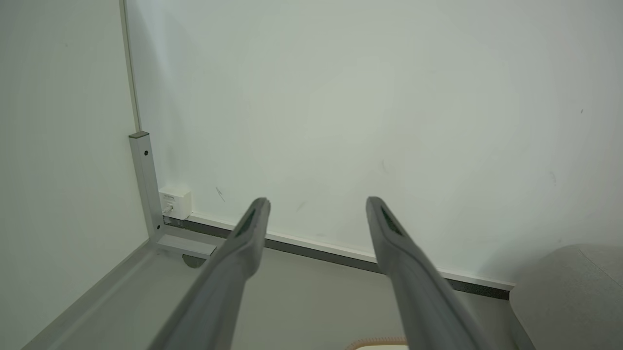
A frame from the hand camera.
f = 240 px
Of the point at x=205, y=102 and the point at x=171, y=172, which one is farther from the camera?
point at x=171, y=172
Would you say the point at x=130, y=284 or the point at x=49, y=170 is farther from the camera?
point at x=130, y=284
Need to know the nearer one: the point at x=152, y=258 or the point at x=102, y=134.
point at x=102, y=134
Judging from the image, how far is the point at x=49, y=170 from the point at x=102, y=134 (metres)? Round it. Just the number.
0.12
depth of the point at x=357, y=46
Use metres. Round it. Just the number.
0.52
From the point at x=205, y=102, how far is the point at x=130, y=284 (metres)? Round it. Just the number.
0.53
